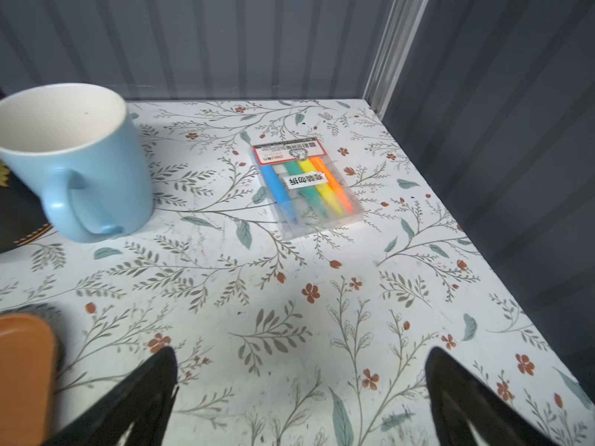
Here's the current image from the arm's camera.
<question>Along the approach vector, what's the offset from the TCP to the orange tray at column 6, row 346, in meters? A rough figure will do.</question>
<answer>Still 0.06 meters.</answer>
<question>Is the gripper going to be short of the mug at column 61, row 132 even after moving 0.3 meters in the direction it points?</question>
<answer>no</answer>
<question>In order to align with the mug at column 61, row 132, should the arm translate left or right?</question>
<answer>Easy: left.</answer>
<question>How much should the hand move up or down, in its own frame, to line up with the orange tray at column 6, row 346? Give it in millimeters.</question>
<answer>You'd move 66 millimeters down.</answer>
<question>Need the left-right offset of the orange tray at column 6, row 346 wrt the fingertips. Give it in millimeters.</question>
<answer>I'd say 205 millimeters to the left.</answer>
